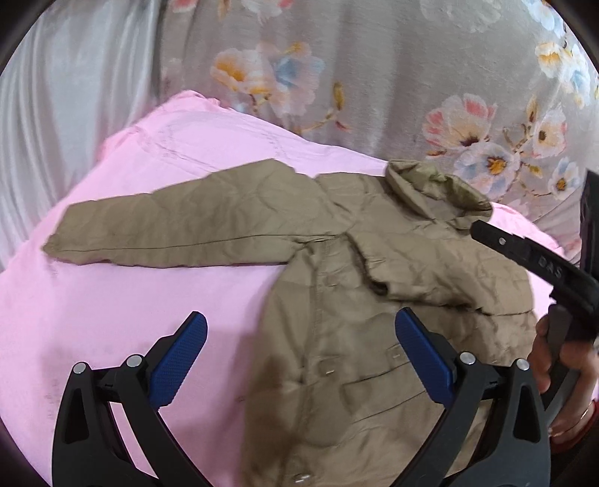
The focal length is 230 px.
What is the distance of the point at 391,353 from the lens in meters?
0.183

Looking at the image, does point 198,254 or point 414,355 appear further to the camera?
point 198,254

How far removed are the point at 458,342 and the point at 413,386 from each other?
0.080m

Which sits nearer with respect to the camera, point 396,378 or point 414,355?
point 414,355

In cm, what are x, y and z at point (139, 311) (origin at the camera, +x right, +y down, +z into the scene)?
(-16.1, 6.9, 18.4)

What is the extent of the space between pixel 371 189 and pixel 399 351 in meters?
0.280

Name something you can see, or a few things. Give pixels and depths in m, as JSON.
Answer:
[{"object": "khaki quilted jacket", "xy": [374, 300], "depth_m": 0.223}, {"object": "pink sheet", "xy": [131, 300], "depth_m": 0.188}]

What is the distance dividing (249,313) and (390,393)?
0.502ft

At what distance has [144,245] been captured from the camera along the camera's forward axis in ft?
0.771

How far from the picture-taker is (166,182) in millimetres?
308

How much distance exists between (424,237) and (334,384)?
0.864ft

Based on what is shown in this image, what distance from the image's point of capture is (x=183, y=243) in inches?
9.78

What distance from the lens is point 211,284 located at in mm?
228

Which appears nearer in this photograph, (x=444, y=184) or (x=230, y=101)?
(x=444, y=184)

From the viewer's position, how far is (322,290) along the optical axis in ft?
0.718

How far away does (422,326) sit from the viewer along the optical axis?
0.087 metres

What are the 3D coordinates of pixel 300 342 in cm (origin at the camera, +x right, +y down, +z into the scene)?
(0.1, 8.2, 17.8)

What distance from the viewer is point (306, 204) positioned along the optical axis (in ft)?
1.000
